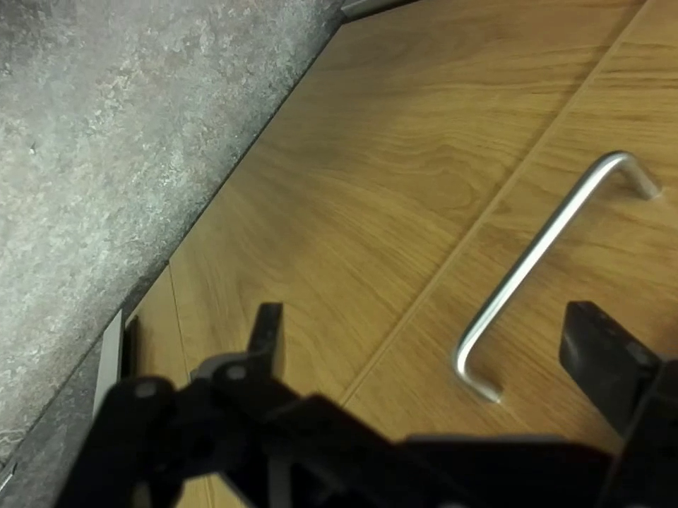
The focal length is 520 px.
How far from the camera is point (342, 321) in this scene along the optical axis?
0.328 meters

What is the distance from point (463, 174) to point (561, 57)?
0.287 ft

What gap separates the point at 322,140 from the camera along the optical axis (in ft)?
1.808

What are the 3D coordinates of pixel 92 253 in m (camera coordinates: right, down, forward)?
(-0.412, -0.001, 0.850)

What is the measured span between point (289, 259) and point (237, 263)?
11.4 cm

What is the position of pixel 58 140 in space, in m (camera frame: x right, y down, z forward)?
(-0.435, -0.176, 0.787)

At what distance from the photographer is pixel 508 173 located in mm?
285

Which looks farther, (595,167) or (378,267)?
(378,267)

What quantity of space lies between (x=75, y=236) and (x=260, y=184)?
39.0cm

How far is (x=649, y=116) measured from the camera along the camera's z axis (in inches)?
9.03

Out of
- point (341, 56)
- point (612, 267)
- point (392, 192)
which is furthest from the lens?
point (341, 56)

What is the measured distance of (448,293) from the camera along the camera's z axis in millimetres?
263

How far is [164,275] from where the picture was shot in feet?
2.517

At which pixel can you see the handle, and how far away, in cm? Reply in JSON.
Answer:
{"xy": [520, 274], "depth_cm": 20.9}

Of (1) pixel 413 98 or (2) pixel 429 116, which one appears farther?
(1) pixel 413 98

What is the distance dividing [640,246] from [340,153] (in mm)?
330

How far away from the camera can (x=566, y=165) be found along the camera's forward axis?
252 mm

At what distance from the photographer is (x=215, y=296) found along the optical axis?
53.8cm

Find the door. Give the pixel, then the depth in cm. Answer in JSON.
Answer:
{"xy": [289, 212], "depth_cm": 50.9}
